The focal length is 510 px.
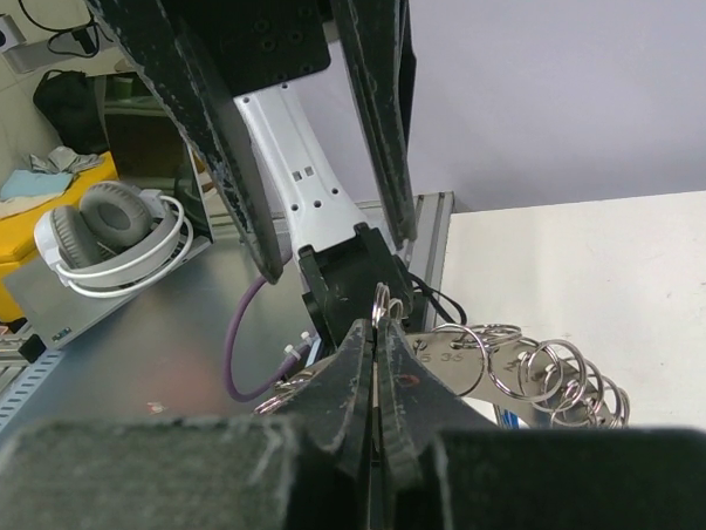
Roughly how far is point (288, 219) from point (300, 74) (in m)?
0.229

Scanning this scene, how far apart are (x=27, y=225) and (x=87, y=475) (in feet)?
8.548

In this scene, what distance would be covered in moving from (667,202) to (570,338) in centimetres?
24.1

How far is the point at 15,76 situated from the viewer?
2519 mm

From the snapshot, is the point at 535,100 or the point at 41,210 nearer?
the point at 535,100

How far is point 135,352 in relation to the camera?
611 mm

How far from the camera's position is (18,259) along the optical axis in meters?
2.105

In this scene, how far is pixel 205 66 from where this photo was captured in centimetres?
14.7

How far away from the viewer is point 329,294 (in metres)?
0.386

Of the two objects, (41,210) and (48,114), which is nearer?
(41,210)

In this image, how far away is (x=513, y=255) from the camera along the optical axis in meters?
0.560

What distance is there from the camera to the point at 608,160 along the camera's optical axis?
0.617m

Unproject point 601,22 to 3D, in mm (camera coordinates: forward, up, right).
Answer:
(529, 261, 268)

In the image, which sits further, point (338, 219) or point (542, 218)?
point (542, 218)

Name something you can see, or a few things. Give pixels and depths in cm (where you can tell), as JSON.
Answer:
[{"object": "keyring", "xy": [540, 376]}, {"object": "small split ring", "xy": [381, 303]}, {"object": "yellow box", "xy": [13, 236], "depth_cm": 218.4}]

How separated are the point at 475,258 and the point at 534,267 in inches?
2.67

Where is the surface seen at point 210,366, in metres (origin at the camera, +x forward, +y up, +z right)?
(0.554, -0.109, -0.154)

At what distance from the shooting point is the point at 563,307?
47.8 centimetres
